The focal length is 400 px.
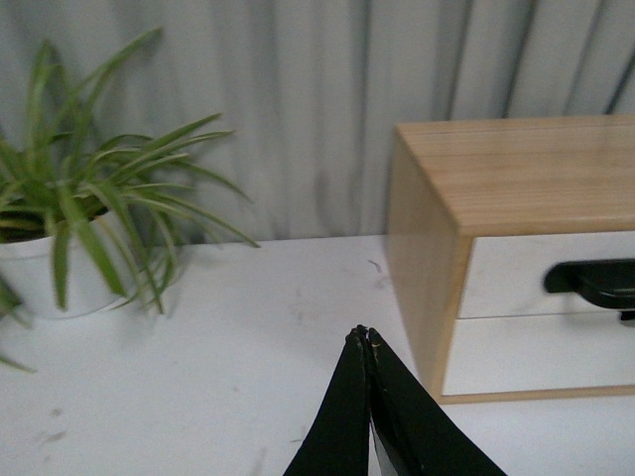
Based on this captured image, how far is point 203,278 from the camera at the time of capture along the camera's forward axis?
575 mm

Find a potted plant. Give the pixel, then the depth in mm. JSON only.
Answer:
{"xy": [70, 218], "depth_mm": 422}

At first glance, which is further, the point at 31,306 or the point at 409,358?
the point at 31,306

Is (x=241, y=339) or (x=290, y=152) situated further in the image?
(x=290, y=152)

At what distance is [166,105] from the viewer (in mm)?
528

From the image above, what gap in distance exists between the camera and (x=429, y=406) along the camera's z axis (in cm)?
7.1

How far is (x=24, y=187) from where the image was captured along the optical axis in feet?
1.468

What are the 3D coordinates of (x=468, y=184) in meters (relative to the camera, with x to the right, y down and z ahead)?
(0.127, -0.049, 0.332)

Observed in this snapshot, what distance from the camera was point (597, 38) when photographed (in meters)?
0.490

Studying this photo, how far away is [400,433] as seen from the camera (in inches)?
2.64

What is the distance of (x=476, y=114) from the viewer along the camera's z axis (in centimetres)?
54.2

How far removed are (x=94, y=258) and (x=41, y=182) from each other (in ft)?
0.406

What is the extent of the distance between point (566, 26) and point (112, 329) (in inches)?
26.49

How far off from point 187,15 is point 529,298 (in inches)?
18.86

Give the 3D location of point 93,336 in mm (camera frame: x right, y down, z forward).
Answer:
(-276, 115, 484)

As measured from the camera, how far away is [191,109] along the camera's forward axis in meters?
0.528

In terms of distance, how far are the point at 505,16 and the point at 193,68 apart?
0.394m

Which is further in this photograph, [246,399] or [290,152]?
[290,152]
